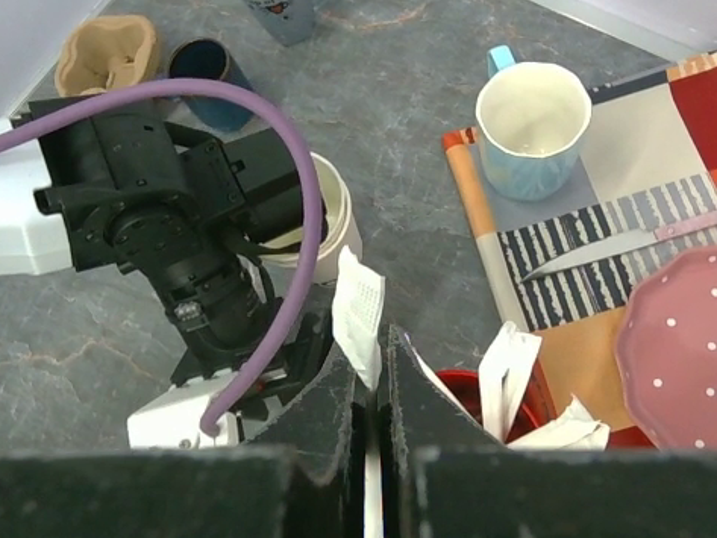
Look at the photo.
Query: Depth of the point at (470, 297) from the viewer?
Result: 516 mm
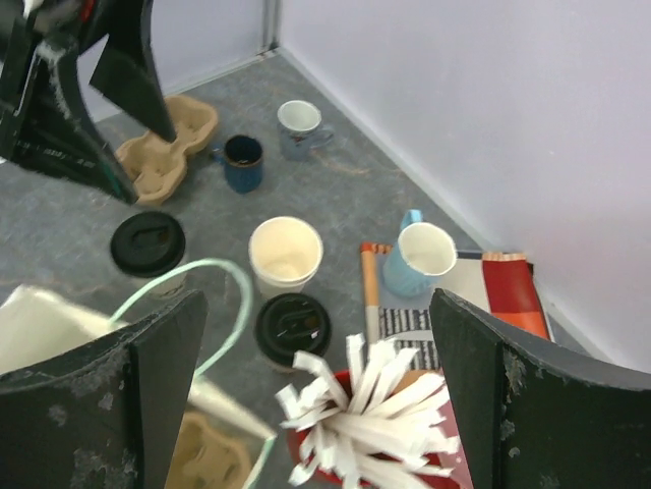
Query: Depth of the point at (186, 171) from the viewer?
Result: 671 mm
